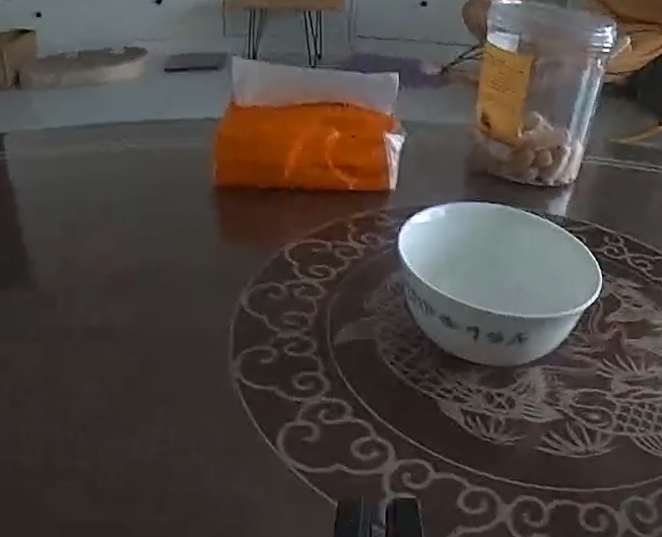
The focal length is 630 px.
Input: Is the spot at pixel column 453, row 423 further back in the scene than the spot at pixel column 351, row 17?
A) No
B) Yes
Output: A
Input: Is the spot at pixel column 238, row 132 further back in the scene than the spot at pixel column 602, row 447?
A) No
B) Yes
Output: B
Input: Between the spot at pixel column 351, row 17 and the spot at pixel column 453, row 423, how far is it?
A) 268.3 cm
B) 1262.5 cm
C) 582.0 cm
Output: A
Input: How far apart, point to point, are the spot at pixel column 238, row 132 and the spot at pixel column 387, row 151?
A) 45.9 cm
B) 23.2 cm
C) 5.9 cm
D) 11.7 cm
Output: D
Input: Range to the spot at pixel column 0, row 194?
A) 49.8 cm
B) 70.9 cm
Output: A
